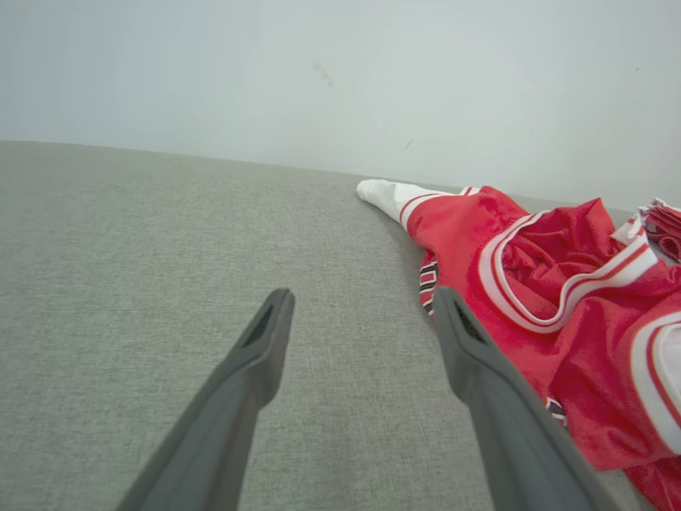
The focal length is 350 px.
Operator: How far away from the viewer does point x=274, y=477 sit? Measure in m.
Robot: 0.146 meters
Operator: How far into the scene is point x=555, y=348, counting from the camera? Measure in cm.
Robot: 19.5 centimeters
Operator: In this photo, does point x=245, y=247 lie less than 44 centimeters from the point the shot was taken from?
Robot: Yes
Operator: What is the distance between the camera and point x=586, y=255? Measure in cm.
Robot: 23.2 centimeters
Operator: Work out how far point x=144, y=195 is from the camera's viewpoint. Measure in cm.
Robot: 29.0 centimeters
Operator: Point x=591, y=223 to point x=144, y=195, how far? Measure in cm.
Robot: 34.1 centimeters
